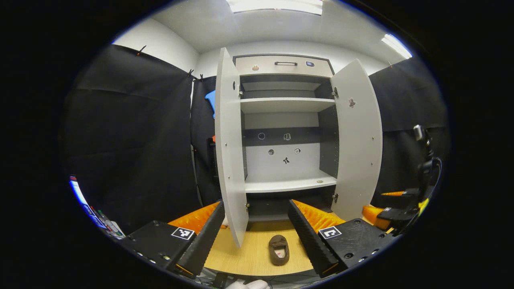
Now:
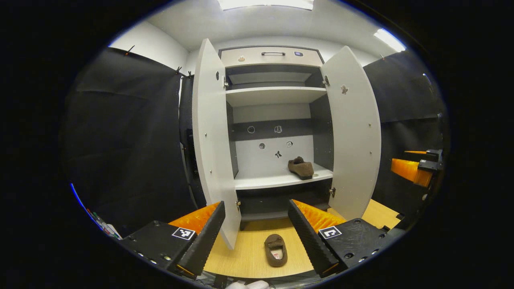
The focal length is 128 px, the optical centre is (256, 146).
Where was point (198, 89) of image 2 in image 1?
[220, 101]
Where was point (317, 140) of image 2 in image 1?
[324, 148]
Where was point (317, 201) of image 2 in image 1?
[320, 206]
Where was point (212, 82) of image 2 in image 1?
[230, 91]
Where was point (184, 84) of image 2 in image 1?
[196, 87]
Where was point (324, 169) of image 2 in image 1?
[329, 176]
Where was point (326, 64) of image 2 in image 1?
[336, 75]
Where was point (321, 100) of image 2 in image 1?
[330, 110]
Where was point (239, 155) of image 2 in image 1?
[249, 160]
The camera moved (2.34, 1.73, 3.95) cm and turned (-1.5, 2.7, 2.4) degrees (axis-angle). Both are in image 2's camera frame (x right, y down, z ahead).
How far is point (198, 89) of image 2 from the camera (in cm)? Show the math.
Match in image 1: (220, 101)
Lens distortion: too large to triangulate
Estimated depth ≈ 24.2 cm
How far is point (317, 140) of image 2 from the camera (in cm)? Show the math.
Match in image 1: (324, 148)
Lens distortion: too large to triangulate
Estimated depth ≈ 69.9 cm
